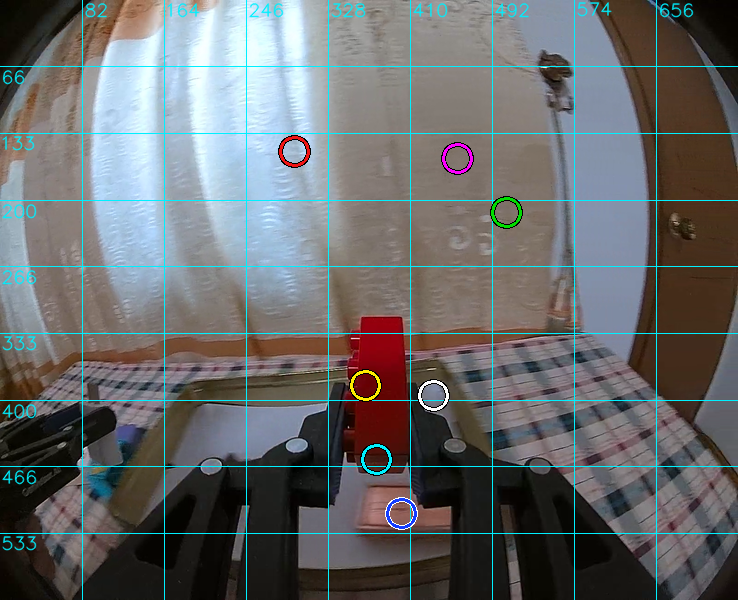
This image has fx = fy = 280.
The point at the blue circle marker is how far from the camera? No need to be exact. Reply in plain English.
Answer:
The distance between the lens and the point at the blue circle marker is 6 in.
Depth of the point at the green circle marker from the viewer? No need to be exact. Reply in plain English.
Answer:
The point at the green circle marker sits 12 in from the camera.
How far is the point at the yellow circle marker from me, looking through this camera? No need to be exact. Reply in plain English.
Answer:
From the lens, the point at the yellow circle marker is about 4 in away.
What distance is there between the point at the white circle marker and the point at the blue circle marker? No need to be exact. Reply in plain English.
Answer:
The point at the blue circle marker lies at a distance from the point at the white circle marker of about 6 in.
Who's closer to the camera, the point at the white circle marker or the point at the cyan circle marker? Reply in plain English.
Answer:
Of the point at the white circle marker and the point at the cyan circle marker, the camera is closer to the point at the cyan circle marker.
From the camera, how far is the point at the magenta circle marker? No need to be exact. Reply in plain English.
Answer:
The point at the magenta circle marker is at a depth of 11 in.
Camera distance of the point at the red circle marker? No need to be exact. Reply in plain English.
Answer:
The distance between the lens and the point at the red circle marker is 11 in.
